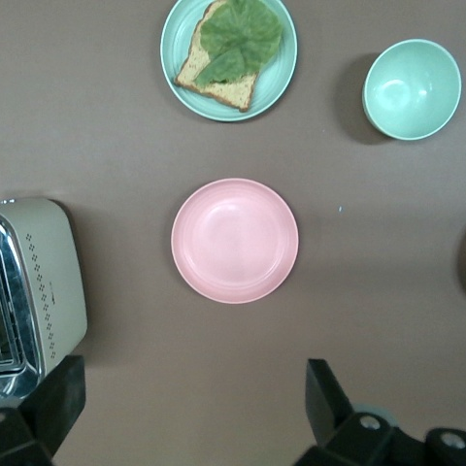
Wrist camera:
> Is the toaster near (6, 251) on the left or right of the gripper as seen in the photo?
Left.
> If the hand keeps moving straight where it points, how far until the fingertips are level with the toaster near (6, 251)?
Approx. 27.8 cm.
